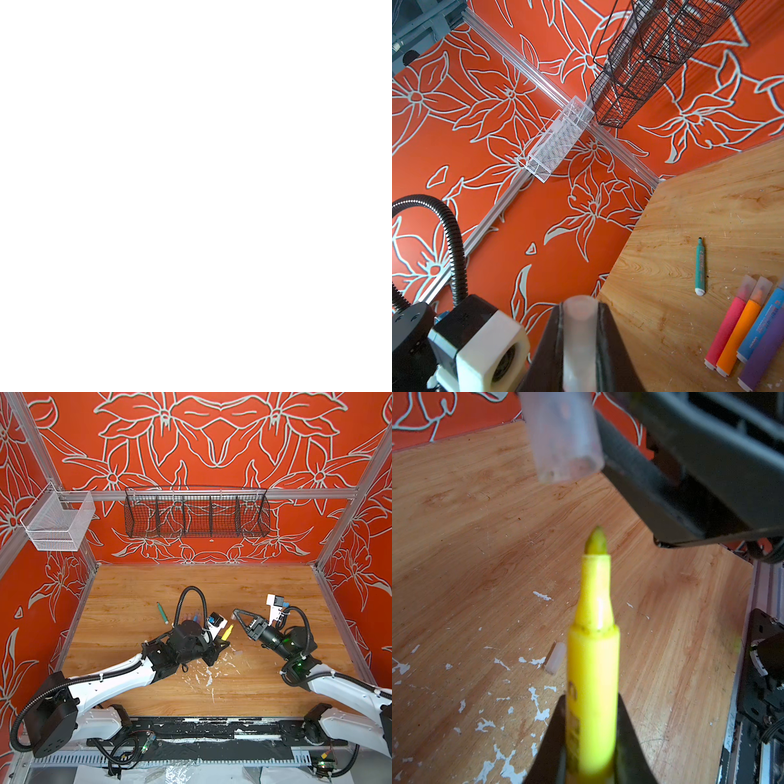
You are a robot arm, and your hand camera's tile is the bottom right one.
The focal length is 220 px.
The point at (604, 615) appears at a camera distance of 2.4 inches.
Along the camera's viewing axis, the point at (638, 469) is 2.7 inches out.
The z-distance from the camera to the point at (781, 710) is 12.5 inches.
